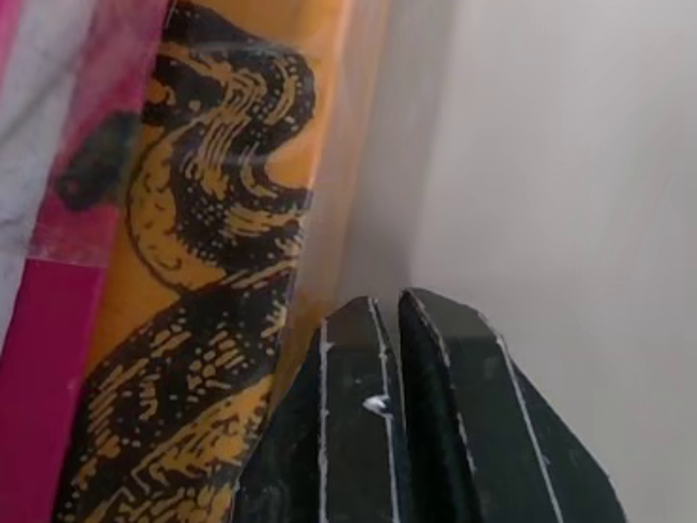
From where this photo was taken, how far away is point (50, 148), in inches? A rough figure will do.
I'd estimate 3 in.
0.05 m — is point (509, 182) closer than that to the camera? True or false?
false
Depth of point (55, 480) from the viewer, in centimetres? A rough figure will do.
I'd estimate 8 cm.
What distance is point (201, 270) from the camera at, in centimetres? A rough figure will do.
Somewhere near 9 cm.
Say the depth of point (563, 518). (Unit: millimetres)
I'd estimate 63 mm.
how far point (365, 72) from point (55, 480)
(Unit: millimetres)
About 67 mm, straight-line.
